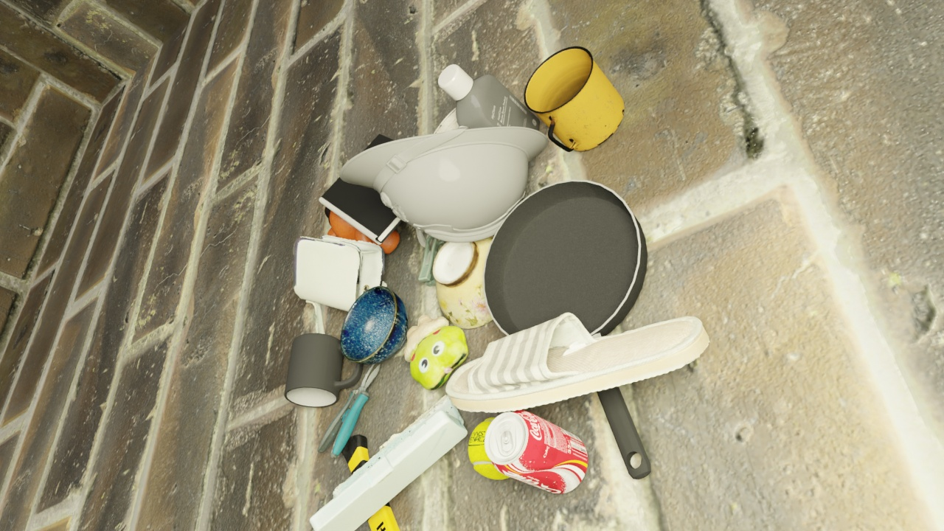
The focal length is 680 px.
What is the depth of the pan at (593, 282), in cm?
74.4
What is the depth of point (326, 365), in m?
0.97
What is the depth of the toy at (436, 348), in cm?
89.3
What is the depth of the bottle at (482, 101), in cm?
92.4
